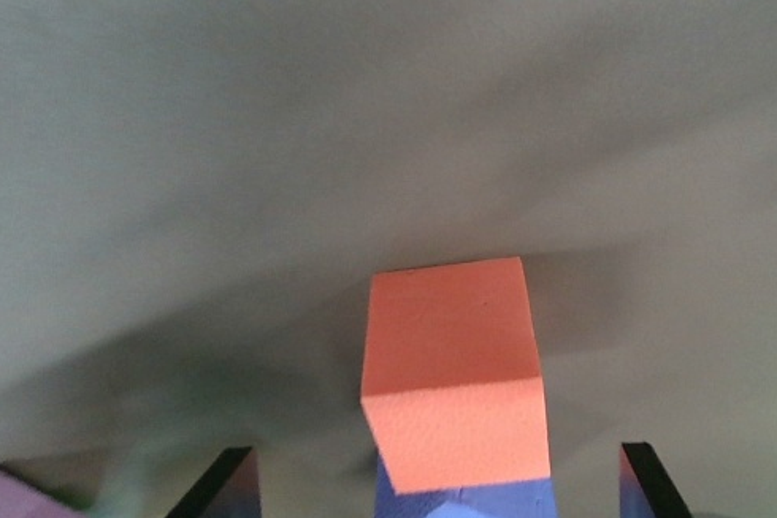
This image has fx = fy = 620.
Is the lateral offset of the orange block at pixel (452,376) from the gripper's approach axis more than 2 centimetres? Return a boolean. False
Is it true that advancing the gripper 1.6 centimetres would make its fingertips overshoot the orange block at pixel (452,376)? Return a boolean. False
